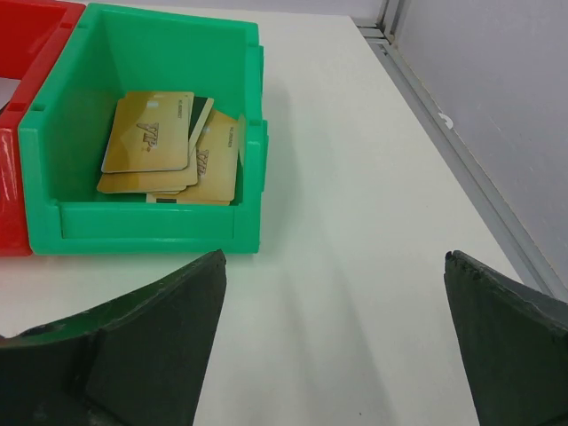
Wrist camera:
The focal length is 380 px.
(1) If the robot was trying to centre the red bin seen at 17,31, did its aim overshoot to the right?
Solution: yes
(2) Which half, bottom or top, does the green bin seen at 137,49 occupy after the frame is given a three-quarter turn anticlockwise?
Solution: top
